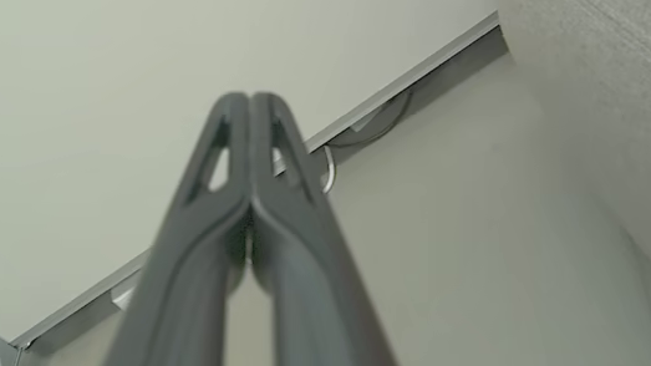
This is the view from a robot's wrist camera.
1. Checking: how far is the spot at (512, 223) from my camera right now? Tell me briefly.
0.698 m from the camera.
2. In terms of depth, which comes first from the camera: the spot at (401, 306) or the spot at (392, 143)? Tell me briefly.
Looks like the spot at (401, 306).
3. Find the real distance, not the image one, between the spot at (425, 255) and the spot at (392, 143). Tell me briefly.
Around 0.197 m.
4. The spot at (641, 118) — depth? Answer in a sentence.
It's roughly 0.297 m from the lens.
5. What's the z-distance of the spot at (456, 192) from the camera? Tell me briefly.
Around 0.766 m.
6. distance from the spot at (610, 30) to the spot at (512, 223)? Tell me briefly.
Straight line: 0.406 m.
